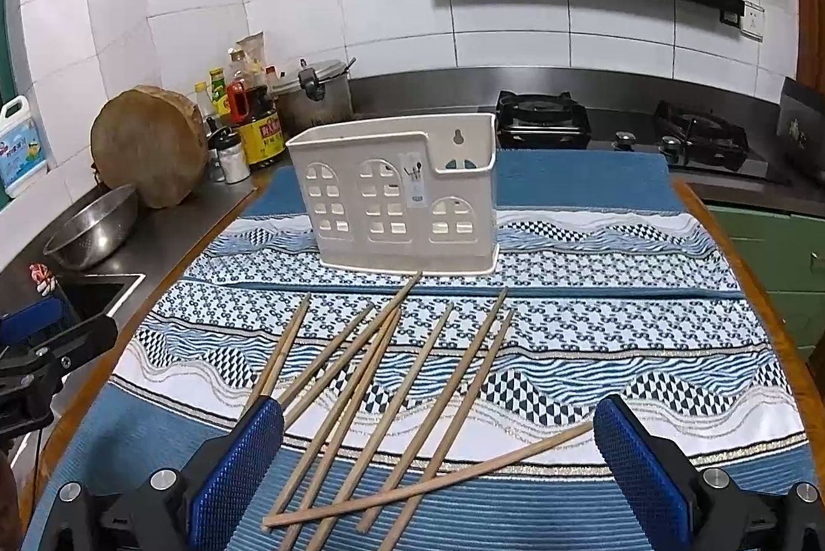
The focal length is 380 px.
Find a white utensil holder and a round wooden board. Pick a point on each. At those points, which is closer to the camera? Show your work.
White utensil holder: pixel (405, 203), depth: about 33.8 cm
Round wooden board: pixel (149, 153), depth: about 63.5 cm
Depths: 33.8 < 63.5
Closer to the camera: white utensil holder
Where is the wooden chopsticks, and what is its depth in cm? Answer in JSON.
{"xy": [387, 422], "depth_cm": 25.7}
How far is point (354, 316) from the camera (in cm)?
35.3
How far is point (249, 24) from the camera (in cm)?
91.5
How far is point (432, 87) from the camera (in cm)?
100.1
